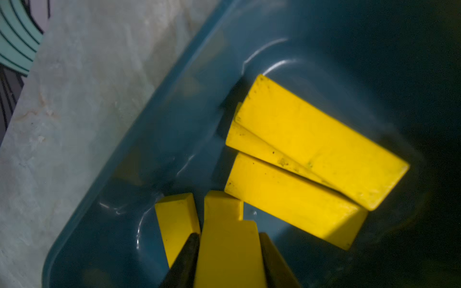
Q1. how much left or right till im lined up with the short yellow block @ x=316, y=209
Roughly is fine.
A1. 6 cm right.

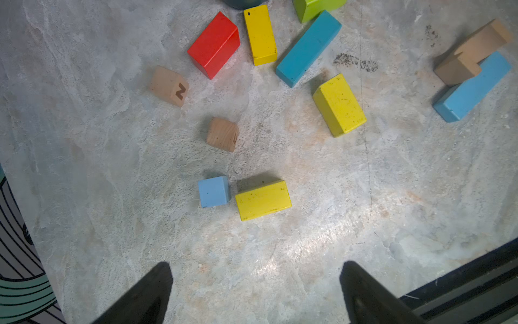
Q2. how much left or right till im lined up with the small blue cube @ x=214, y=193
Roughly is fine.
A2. 5 cm left.

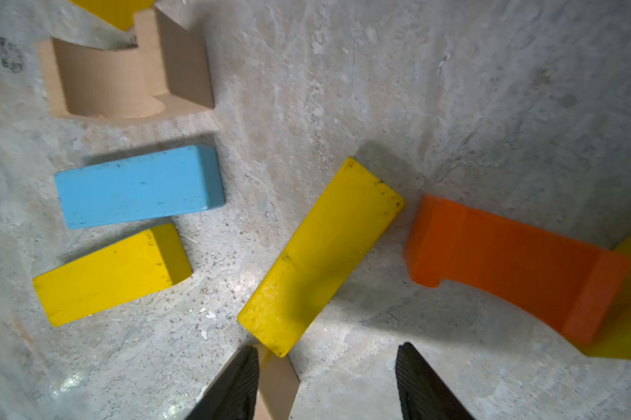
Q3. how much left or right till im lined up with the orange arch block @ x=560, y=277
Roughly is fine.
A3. 8 cm right.

